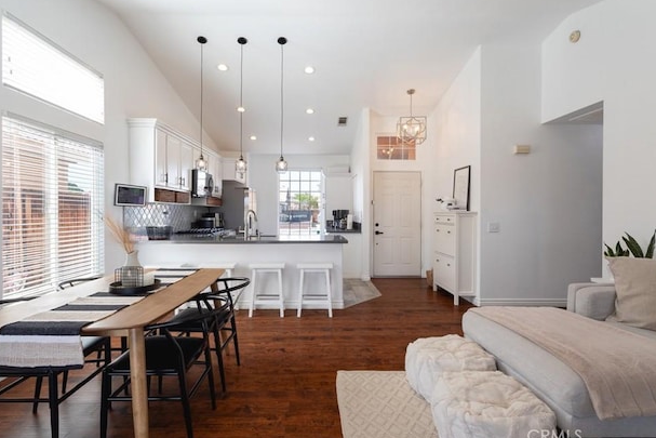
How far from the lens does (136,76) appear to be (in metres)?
4.10

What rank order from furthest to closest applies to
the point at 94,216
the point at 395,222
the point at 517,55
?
the point at 395,222 → the point at 517,55 → the point at 94,216

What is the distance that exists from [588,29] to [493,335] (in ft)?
11.8

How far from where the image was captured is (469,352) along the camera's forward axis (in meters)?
2.03

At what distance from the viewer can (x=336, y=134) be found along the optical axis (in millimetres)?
6706

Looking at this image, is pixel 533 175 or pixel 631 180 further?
pixel 533 175

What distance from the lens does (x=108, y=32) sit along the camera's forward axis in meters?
3.53

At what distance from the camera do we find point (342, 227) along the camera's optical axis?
21.2 feet

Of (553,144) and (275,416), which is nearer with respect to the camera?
(275,416)

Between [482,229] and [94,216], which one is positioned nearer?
[94,216]

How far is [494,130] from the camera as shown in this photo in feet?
13.6

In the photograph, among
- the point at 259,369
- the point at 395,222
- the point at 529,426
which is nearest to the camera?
the point at 529,426

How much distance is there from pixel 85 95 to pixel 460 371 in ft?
14.1

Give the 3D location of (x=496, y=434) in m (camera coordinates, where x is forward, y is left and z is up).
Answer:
(1.42, -0.76, -0.97)

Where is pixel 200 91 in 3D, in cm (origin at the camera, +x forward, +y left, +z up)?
(519, 219, 219)

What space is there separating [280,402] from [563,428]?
1571 mm

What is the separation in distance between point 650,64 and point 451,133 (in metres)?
2.48

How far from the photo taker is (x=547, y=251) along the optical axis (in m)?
4.20

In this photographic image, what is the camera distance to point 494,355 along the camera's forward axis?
2.03 m

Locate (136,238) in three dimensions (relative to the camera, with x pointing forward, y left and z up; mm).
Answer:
(3927, 2479, -249)

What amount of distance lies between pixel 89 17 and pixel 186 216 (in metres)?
3.35

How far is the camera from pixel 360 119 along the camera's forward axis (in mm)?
6012

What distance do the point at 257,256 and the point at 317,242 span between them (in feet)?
2.70
